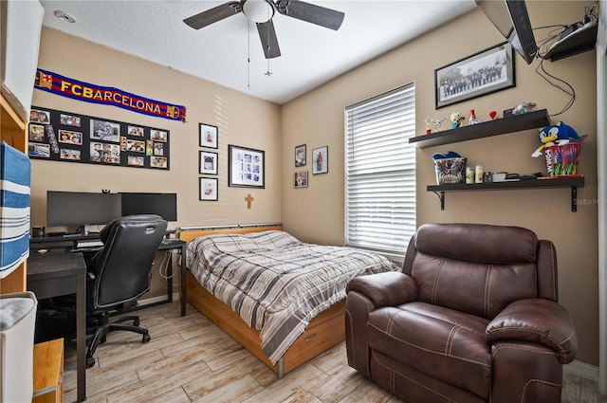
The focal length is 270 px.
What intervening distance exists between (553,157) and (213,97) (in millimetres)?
3746

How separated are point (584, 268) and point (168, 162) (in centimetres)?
407

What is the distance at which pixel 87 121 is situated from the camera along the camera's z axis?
2.81m

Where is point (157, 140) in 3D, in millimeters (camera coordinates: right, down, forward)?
(-1789, -746, 3258)

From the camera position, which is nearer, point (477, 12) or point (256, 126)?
point (477, 12)

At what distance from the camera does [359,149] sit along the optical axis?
333 centimetres

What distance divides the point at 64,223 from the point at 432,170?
3581 mm

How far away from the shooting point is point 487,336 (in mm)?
1297

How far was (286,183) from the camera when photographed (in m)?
4.43

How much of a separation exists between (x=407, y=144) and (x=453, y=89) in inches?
25.1

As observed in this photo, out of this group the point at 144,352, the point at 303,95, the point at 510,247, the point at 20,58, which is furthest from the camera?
the point at 303,95

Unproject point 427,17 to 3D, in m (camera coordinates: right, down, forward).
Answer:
(1.15, -1.71, 2.46)

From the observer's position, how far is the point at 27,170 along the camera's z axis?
36.7 inches

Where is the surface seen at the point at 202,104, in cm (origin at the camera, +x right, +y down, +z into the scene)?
(-139, -133, 364)

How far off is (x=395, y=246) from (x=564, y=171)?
1.54 metres

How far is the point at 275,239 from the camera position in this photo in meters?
3.73

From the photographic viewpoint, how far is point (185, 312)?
2.90 metres

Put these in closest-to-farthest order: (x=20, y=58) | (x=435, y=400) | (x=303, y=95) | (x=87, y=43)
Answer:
(x=20, y=58)
(x=435, y=400)
(x=87, y=43)
(x=303, y=95)

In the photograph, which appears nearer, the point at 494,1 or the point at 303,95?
the point at 494,1

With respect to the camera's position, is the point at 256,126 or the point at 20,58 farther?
the point at 256,126

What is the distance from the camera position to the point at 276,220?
177 inches

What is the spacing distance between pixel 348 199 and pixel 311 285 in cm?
167

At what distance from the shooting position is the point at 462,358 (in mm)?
1288
